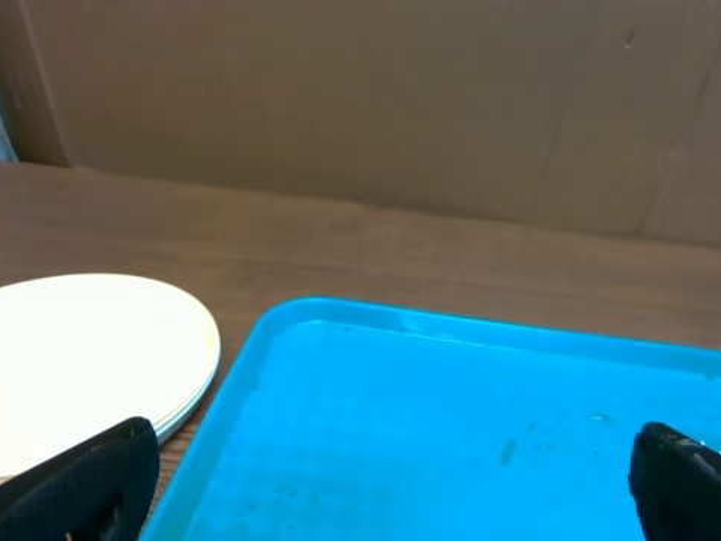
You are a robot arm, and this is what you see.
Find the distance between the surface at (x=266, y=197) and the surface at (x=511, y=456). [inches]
Close to 16.7 in.
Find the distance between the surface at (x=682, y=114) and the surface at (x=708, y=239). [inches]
Close to 7.0 in.
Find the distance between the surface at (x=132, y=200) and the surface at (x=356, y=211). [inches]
Close to 10.0 in.
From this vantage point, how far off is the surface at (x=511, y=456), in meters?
It's about 0.289 m away.
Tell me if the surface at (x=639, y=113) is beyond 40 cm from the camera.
Yes.
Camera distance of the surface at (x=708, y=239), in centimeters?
It's about 59.4 cm away.
